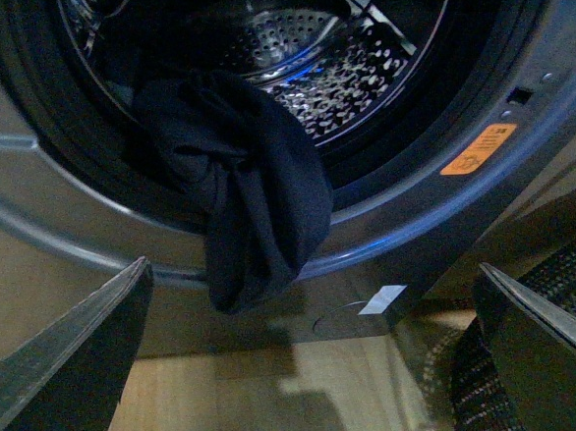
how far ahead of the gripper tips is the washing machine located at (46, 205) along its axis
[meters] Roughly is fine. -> The washing machine located at (46, 205) is 0.19 meters ahead.
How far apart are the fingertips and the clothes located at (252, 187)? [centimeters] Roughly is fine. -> 23 centimeters away.
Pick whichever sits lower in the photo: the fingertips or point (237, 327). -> In the photo, point (237, 327) appears lower than the fingertips.
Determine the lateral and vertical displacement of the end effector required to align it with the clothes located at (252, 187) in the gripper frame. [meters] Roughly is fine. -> To center the clothes located at (252, 187) on the tool axis, the gripper moves 0.03 meters left and 0.09 meters down.
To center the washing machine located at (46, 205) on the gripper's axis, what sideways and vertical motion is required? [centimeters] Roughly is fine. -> Aligning the claw with the washing machine located at (46, 205) in the end effector's frame takes 19 centimeters left and 9 centimeters down.
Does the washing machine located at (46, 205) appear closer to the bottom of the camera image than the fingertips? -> No.
